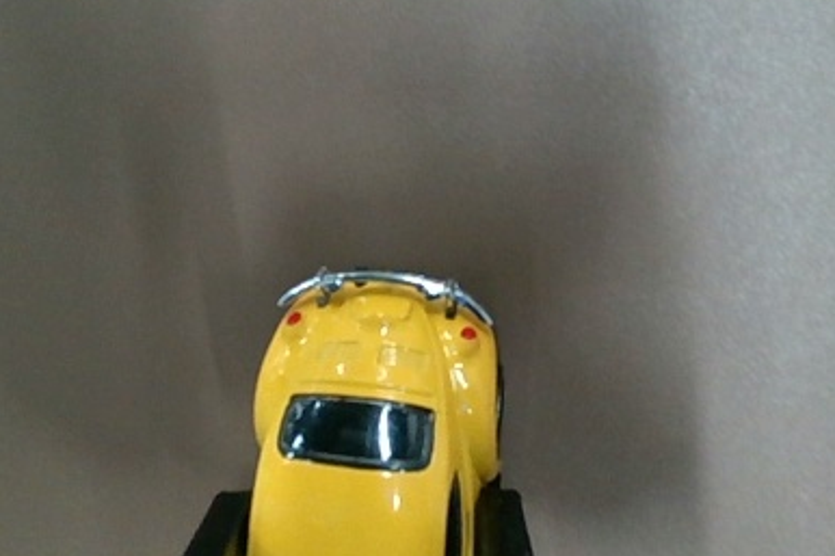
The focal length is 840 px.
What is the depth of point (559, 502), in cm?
16.9
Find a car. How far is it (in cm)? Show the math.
Location: (379, 381)
Endpoints: (253, 496), (476, 503)
Size in pixels = √((476 - 253)² + (503 - 496)²) = 223 px
Physical size ≈ 3.7 cm
Depth = focal length · physical size / size in pixels = 840 · 3.7 / 223 = 13.9 cm
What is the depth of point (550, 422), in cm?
16.7
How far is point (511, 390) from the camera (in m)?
0.167
